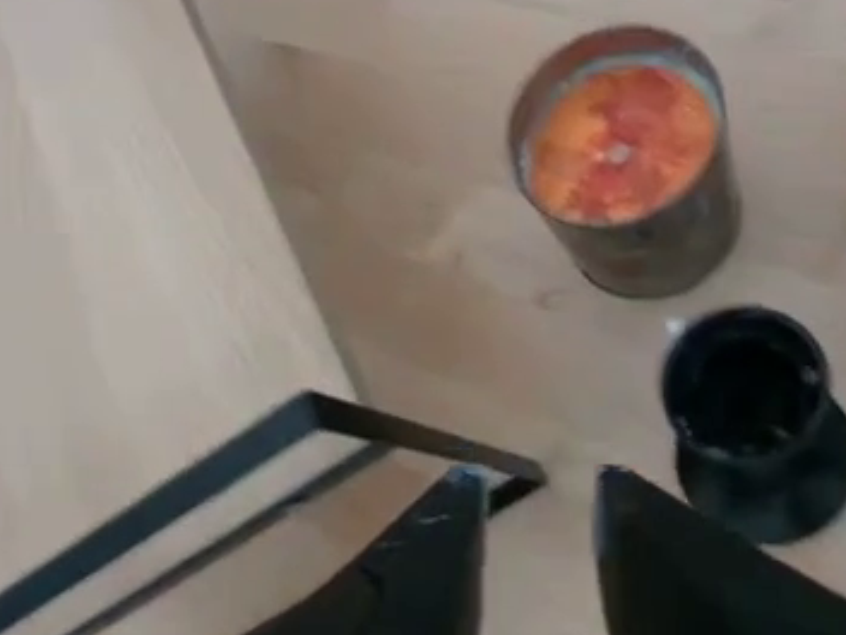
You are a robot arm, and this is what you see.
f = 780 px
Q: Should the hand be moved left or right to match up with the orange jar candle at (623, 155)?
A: right
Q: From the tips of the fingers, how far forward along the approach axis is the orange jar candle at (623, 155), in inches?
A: 7.7
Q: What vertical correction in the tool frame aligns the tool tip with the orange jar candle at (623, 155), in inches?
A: 1.1 up
